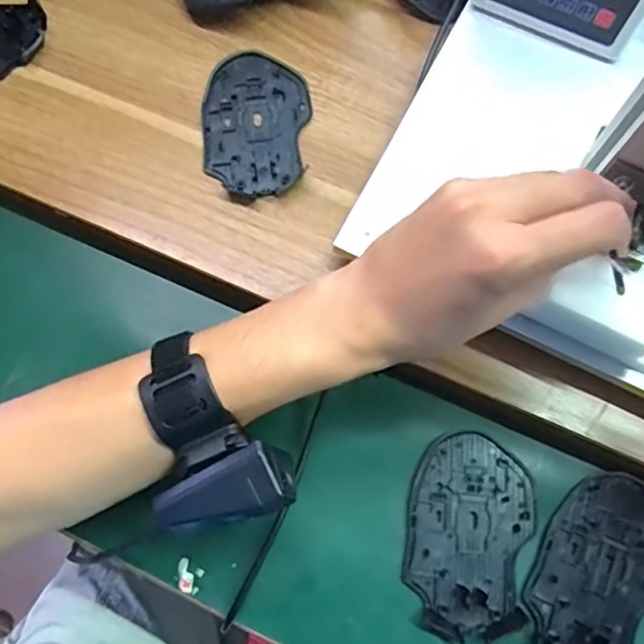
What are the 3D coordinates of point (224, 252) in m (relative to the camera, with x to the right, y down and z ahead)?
(-0.064, -0.046, 0.383)

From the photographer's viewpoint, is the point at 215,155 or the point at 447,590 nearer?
the point at 447,590

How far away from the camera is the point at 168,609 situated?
506mm

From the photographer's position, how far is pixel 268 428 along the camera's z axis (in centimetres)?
36.5

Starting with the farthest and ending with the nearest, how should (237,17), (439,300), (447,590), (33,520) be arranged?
(237,17) > (447,590) > (33,520) > (439,300)

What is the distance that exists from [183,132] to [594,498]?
0.360 metres

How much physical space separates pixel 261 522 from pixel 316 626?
69mm

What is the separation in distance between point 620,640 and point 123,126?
45.2 cm

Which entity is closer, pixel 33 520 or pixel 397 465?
pixel 33 520

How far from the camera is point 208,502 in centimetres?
28.4

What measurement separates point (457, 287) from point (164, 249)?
0.213 metres

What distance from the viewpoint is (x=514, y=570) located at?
34.8cm

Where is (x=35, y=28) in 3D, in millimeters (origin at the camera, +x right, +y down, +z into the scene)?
(-210, -215, 431)

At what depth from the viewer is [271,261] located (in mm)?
382

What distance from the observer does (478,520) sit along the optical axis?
0.356 m

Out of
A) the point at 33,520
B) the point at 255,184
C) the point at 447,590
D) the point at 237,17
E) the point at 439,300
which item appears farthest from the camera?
the point at 237,17

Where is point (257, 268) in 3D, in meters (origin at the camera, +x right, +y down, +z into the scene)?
(-0.042, -0.035, 0.381)

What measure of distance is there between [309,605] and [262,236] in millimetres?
233

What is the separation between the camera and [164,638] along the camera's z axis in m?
0.493

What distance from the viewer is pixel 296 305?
0.968 feet

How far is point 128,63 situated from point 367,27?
0.582 feet

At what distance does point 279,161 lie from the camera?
40.3cm

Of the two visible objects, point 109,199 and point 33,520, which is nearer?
point 33,520
